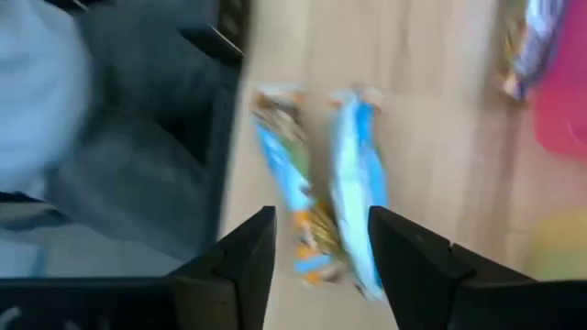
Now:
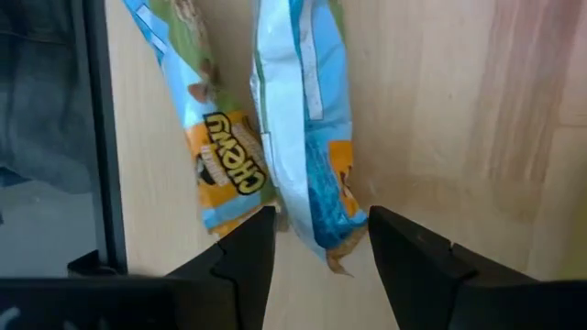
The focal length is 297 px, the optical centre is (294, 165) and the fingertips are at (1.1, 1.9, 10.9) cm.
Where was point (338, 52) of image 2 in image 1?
[382, 176]
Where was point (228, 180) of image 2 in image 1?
[316, 244]
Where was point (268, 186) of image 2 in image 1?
[339, 251]
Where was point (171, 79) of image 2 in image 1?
[287, 183]
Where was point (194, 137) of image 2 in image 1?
[300, 216]
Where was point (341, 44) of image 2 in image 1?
[383, 171]
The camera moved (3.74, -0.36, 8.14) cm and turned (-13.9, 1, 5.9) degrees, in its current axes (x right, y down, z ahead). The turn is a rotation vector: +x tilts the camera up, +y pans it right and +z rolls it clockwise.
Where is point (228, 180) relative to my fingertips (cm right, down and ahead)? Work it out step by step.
In image 1: (316, 244)
Lens distortion: small
Corrected for the turn = (316, 244) rotated by (13.9, -1, -5.9) degrees = (314, 168)
Shift in x = 314 - 228 = 86 px
Pixels from centre = 314 - 294 = 20 px
Depth = (focal length * move right - pixels from centre * move ahead) / shift = (297 * 3.74 - 20 * 8.14) / 86 = (1110.78 - 162.8) / 86 = 947.98 / 86 = 11.0 cm
Right of the camera = (x - centre x) * depth / focal length = (228 - 294) * 11.0 / 297 = -2.4 cm
Down from the camera = (y - centre y) * depth / focal length = (180 - 165) * 11.0 / 297 = 0.6 cm
From the fingertips = (right, down, depth) - fingertips = (-2.4, 0.6, 11.0) - (1.1, 1.9, 10.9) = (-3.5, -1.3, 0.1) cm
If I closed now, would that point be between the fingertips? maybe
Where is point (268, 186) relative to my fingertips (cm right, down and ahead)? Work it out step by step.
In image 1: (339, 251)
Lens distortion: small
Corrected for the turn = (339, 251) rotated by (13.9, -1, -5.9) degrees = (337, 172)
Shift in x = 337 - 268 = 69 px
Pixels from centre = 337 - 294 = 43 px
Depth = (focal length * move right - pixels from centre * move ahead) / shift = (297 * 3.74 - 43 * 8.14) / 69 = (1110.78 - 350.02) / 69 = 760.76 / 69 = 11.0 cm
Right of the camera = (x - centre x) * depth / focal length = (268 - 294) * 11.0 / 297 = -1.0 cm
Down from the camera = (y - centre y) * depth / focal length = (186 - 165) * 11.0 / 297 = 0.8 cm
From the fingertips = (right, down, depth) - fingertips = (-1.0, 0.8, 11.0) - (1.1, 1.9, 10.9) = (-2.1, -1.1, 0.1) cm
If I closed now, would that point be between the fingertips? maybe
